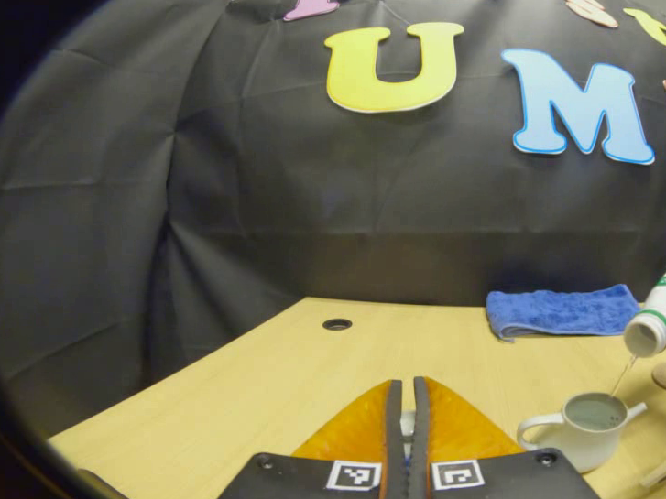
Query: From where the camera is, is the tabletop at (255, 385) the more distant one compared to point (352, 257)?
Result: nope
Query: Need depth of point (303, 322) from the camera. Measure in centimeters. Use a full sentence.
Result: Point (303, 322) lies at roughly 58.8 cm from the camera.
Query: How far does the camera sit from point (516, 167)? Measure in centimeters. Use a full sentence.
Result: Relative to the camera, point (516, 167) sits at a depth of 49.9 cm.
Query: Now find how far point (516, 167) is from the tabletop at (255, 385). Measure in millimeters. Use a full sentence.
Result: distance from the tabletop at (255, 385) to point (516, 167) is roughly 654 mm
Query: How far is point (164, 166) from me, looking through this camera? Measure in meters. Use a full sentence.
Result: The distance from the camera to point (164, 166) is 0.727 m.
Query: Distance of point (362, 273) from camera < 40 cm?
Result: nope
